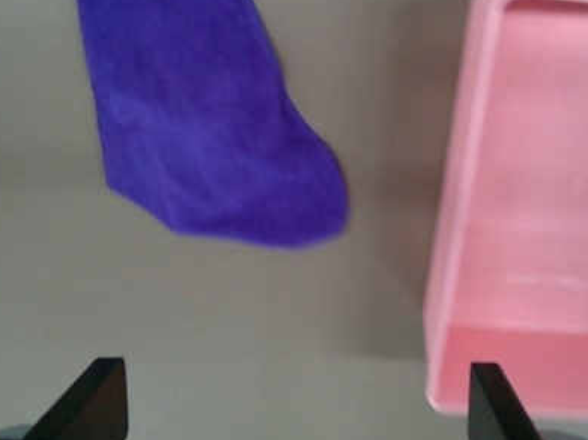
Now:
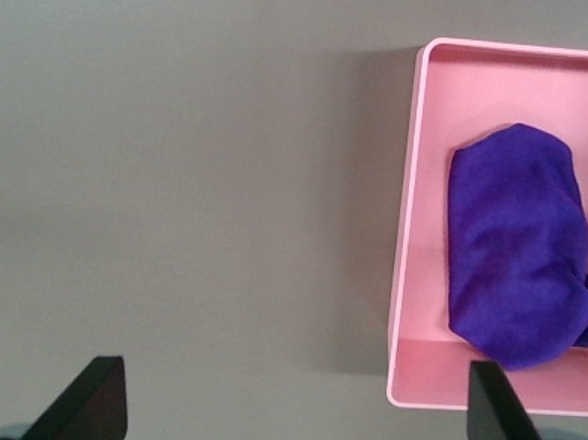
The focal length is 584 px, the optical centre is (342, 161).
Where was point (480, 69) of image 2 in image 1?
[549, 19]
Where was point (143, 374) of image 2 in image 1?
[153, 358]
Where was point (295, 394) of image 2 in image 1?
[320, 379]
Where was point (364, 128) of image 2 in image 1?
[405, 90]
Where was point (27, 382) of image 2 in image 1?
[27, 365]
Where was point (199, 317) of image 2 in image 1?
[212, 300]
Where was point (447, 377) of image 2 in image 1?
hidden
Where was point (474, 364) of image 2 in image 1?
on the gripper
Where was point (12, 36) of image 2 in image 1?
out of view
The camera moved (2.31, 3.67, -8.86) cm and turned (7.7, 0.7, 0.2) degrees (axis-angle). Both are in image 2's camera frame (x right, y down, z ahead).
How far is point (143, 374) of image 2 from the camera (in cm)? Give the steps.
Same point in image 1: (153, 358)
Lens distortion: small
With the camera's turn undone = (153, 358) rotated by (-7.7, -0.7, -0.2) degrees = (135, 452)
Shift in y = 452 − 374 = 78 px
Pixels from centre = 452 − 161 = 291 px
Depth = (focal length × move down − pixels from centre × move ahead) ÷ shift = (584 × 3.67 − 291 × (-8.86)) ÷ 78 = (2143.28 − (-2578.26)) ÷ 78 = 4721.54 ÷ 78 = 60.5 cm
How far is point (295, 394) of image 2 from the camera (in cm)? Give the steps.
Same point in image 1: (320, 379)
Lens distortion: small
With the camera's turn undone = (320, 379) rotated by (-7.7, -0.7, -0.2) degrees = (312, 474)
Shift in y = 474 − 394 = 80 px
Pixels from centre = 474 − 161 = 313 px
Depth = (focal length × move down − pixels from centre × move ahead) ÷ shift = (584 × 3.67 − 313 × (-8.86)) ÷ 80 = (2143.28 − (-2773.18)) ÷ 80 = 4916.46 ÷ 80 = 61.5 cm
